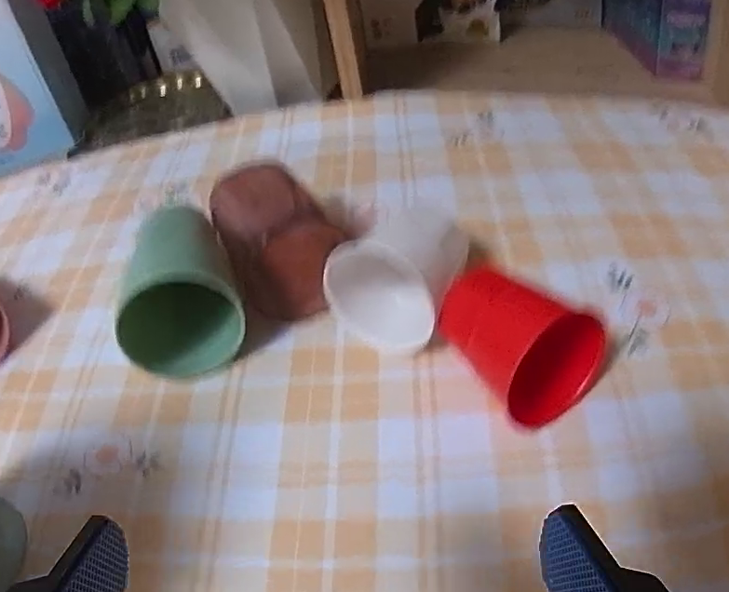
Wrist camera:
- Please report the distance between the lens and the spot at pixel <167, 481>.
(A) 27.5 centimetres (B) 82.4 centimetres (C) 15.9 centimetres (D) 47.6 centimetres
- (A) 27.5 centimetres
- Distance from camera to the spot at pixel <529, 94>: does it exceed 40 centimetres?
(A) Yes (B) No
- (A) Yes
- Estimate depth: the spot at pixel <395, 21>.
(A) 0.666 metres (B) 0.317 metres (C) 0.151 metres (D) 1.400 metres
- (A) 0.666 metres
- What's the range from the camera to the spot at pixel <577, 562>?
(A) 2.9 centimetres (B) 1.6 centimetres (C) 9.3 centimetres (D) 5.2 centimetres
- (C) 9.3 centimetres
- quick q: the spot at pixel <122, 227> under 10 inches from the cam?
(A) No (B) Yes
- (A) No
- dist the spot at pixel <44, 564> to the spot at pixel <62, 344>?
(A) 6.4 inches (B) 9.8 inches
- (A) 6.4 inches
